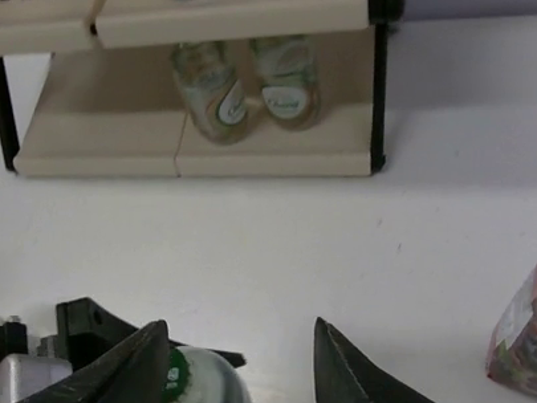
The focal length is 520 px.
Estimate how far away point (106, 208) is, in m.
0.649
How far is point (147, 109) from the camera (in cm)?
66.7
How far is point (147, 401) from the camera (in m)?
0.122
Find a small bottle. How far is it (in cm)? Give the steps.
Position in the image: (210, 86)
Opposite edges: (185, 102), (239, 80)
Span in the image = sqrt((239 - 185)**2 + (102 - 80)**2) = 58 px
Actual span ~ 6.2 cm
Depth = focal length * actual span / span in the image = 520 * 6.2 / 58 = 55.6 cm
